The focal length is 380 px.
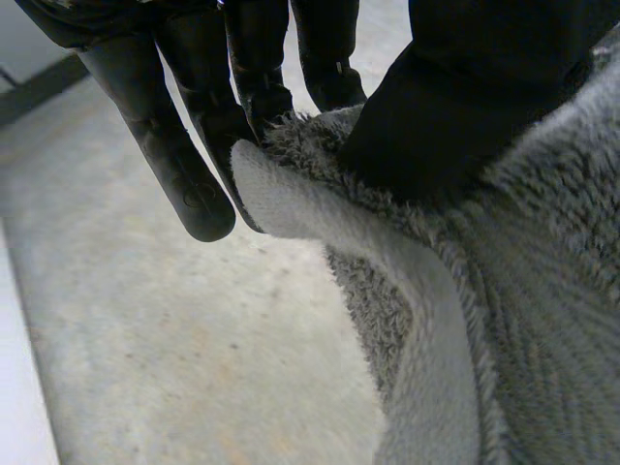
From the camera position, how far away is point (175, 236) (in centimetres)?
74.6

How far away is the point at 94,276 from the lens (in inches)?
29.73

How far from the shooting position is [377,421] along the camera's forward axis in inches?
19.25

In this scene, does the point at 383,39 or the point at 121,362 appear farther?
the point at 383,39

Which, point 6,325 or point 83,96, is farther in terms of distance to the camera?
point 83,96

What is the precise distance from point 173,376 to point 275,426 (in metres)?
0.196

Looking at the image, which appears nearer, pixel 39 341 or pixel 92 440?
pixel 92 440

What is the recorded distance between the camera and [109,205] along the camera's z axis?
838 mm

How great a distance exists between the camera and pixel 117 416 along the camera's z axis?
1.978ft

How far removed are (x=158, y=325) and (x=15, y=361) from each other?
287 millimetres

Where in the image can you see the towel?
(542, 291)

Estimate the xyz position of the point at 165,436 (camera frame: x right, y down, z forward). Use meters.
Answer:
(-0.218, 0.300, 0.564)

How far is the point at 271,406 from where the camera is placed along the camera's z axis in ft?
1.749

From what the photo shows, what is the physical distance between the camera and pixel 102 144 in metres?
0.950

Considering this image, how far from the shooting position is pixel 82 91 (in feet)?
3.591

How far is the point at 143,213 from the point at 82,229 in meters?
0.153

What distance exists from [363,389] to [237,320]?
0.226 m

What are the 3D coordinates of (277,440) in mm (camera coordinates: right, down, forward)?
(-45, 276, 510)
